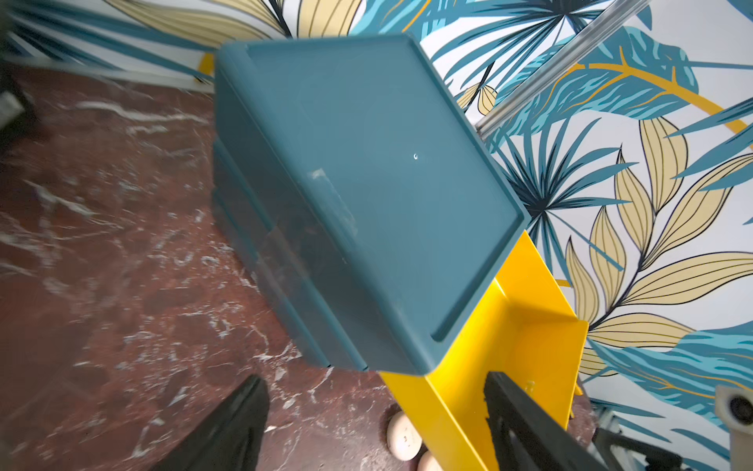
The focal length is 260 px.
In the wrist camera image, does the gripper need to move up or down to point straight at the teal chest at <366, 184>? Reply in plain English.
That's a move up.
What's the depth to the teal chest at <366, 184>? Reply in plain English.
About 165 mm from the camera.
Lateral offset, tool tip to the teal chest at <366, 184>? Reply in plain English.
Looks like 6 mm to the left.
